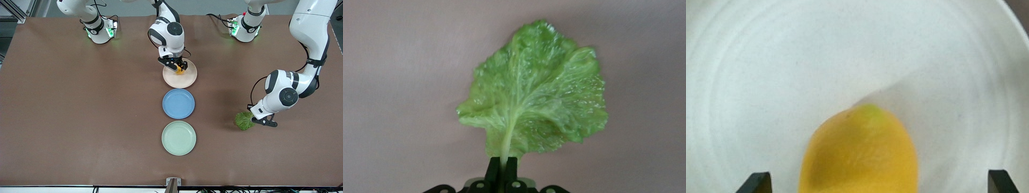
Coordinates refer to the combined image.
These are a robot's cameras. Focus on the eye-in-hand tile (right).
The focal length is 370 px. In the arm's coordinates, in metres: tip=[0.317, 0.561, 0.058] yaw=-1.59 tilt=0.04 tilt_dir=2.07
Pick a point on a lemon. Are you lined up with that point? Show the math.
Lemon: pixel (858, 189)
Where the gripper would land: (880, 177)
Error right in the picture: about -0.009 m
Error up in the picture: about -0.003 m
Picture right, in the arm's axes = (cos(yaw), sin(yaw)) = (cos(-1.59), sin(-1.59)) = (-0.019, -1.000)
Picture up, in the arm's axes = (-sin(yaw), cos(yaw)) = (1.000, -0.019)
Move = error right * picture right + error up * picture up = -0.009 * (-0.019, -1.000) + (-0.003) * (1.000, -0.019) = (-0.003, 0.009) m
Target = tip + move = (0.317, 0.561) + (-0.003, 0.009) = (0.314, 0.570) m
Distance to move = sqrt((-0.003)^2 + 0.009^2) = 0.009 m
Lined up (within 0.02 m)? 0.009 < 0.02, so yes
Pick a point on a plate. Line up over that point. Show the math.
Plate: pixel (789, 52)
Where the gripper would land: (880, 177)
Error right in the picture: about -0.052 m
Error up in the picture: about 0.051 m
Picture right, in the arm's axes = (cos(yaw), sin(yaw)) = (cos(-1.59), sin(-1.59)) = (-0.019, -1.000)
Picture up, in the arm's axes = (-sin(yaw), cos(yaw)) = (1.000, -0.019)
Move = error right * picture right + error up * picture up = -0.052 * (-0.019, -1.000) + 0.051 * (1.000, -0.019) = (0.052, 0.051) m
Target = tip + move = (0.317, 0.561) + (0.052, 0.051) = (0.369, 0.612) m
Distance to move = sqrt(0.052^2 + 0.051^2) = 0.073 m
Lined up before the move (within 0.02 m)? 0.073 >= 0.02, so no
